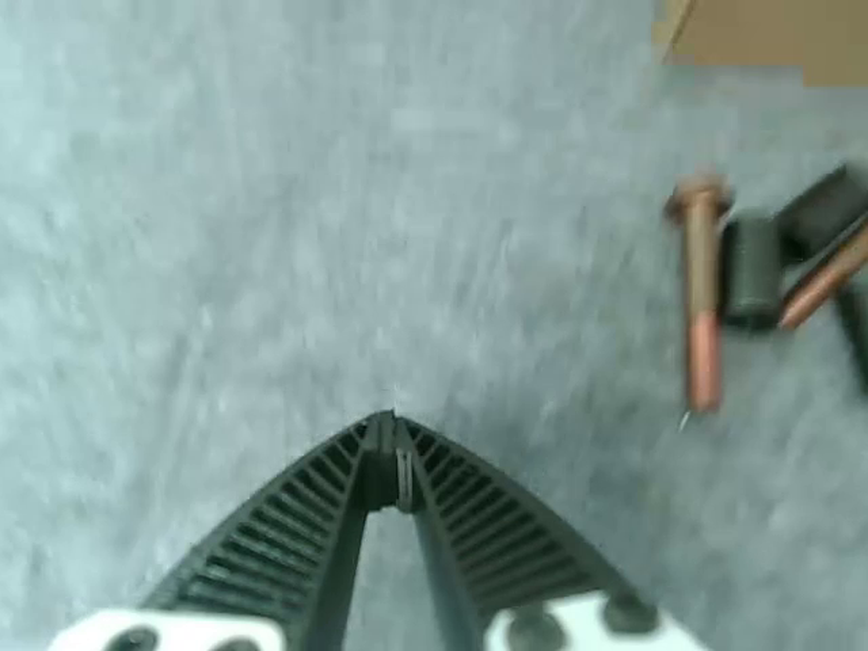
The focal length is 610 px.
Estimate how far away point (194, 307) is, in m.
0.190
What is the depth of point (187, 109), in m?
0.216
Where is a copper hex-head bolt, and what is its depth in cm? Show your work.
Pixel: (700, 200)
Opposite edges: (699, 175), (699, 411)
Apparent span = 411 − 175 = 236 px
Physical span ≈ 7.7 cm
Depth = focal length × physical span ÷ apparent span = 610 × 7.7 ÷ 236 = 19.9 cm
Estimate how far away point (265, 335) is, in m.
0.188
